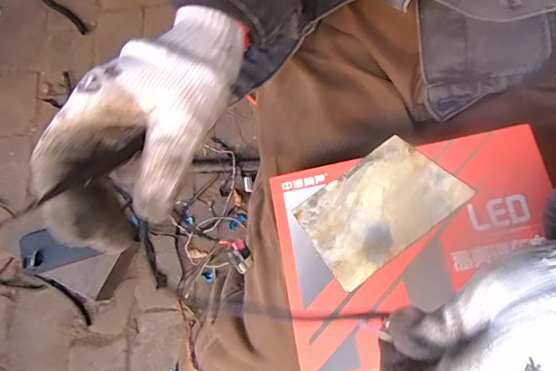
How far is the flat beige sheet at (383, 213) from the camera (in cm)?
34.0
